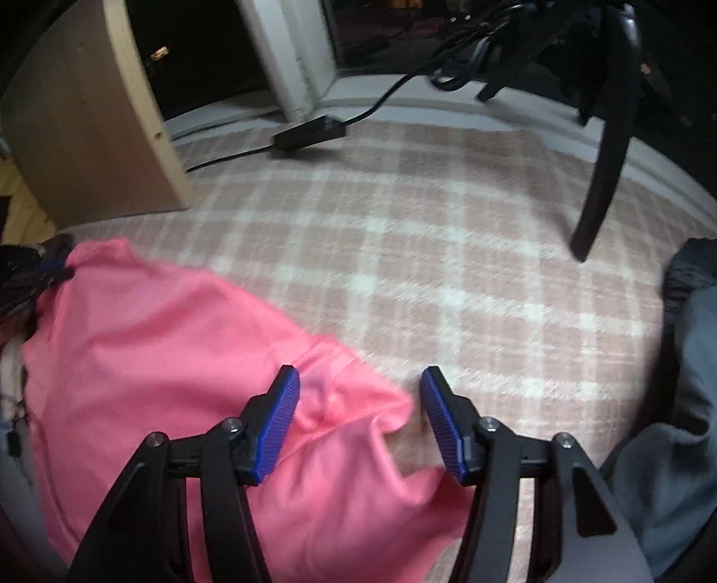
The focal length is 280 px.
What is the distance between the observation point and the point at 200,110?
0.863ft

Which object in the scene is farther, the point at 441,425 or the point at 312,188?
the point at 312,188

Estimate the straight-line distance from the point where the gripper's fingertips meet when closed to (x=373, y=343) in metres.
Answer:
0.016

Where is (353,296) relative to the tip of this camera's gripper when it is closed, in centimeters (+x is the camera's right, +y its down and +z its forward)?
(-0.4, -3.7, 1.8)

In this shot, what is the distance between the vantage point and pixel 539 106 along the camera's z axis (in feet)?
0.606

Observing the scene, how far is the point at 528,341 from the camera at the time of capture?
0.123 m

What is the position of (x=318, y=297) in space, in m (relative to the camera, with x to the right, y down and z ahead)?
(-0.022, 0.000, 0.150)

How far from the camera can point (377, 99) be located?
0.697 ft

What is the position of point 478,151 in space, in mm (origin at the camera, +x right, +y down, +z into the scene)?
(92, -112, 177)

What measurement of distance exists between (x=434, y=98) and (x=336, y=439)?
0.922ft

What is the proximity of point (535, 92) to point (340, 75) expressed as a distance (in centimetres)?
21.2

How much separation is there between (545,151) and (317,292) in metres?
0.219

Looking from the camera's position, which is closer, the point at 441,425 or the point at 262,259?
the point at 441,425

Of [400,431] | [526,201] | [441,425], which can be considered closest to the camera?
[441,425]

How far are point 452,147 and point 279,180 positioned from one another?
135mm

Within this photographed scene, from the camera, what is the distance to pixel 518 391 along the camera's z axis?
0.378 feet

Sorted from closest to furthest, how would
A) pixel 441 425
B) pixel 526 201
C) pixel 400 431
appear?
pixel 441 425 < pixel 400 431 < pixel 526 201

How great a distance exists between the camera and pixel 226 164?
0.708 feet

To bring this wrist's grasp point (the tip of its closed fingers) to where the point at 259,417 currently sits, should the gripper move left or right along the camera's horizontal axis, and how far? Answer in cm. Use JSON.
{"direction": "left", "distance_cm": 3.4}

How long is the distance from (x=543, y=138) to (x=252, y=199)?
0.256 metres

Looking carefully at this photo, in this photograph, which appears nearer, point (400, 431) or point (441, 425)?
point (441, 425)

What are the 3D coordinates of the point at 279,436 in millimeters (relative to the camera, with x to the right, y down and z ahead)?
(-28, 49, 86)

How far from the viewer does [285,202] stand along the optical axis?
0.181 metres

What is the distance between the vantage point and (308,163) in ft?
0.638

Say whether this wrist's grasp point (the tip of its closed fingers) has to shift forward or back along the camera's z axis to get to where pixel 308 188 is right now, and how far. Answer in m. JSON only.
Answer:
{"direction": "forward", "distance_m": 0.054}

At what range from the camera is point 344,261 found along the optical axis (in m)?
0.156

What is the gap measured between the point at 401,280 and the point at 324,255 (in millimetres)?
48
